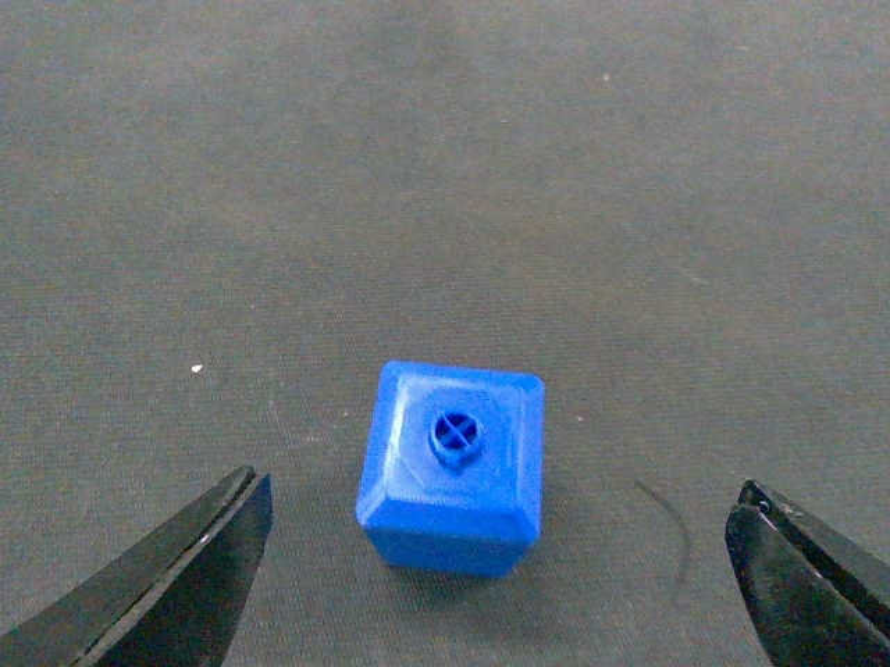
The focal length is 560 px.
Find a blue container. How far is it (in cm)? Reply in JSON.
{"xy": [449, 489], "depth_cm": 13.8}
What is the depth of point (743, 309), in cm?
25.5
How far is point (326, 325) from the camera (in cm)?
24.5
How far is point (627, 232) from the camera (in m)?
0.278
